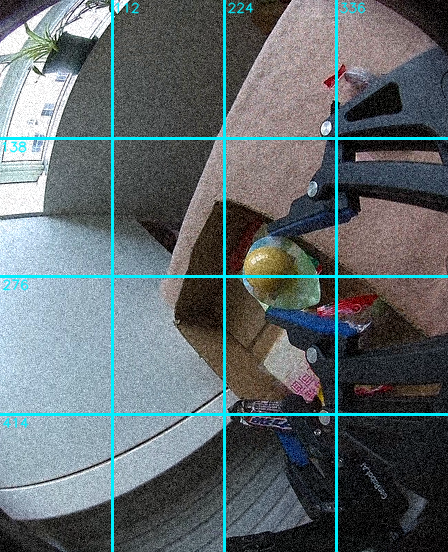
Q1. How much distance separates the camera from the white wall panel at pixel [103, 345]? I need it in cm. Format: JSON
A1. {"result_cm": 25.5}

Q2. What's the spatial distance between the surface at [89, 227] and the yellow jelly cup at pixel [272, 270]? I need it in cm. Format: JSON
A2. {"result_cm": 56.6}

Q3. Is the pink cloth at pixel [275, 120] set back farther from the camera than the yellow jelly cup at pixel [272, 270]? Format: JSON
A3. {"result": true}

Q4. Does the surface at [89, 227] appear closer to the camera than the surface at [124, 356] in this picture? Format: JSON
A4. {"result": false}

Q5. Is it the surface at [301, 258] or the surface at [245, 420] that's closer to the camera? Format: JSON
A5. {"result": "surface at [301, 258]"}

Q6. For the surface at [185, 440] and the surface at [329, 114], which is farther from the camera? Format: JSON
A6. {"result": "surface at [185, 440]"}

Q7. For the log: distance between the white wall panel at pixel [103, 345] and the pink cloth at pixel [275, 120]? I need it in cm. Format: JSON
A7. {"result_cm": 36.5}

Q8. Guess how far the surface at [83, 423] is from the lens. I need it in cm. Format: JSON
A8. {"result_cm": 15.2}

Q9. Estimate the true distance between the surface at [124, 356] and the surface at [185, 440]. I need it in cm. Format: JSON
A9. {"result_cm": 14.0}

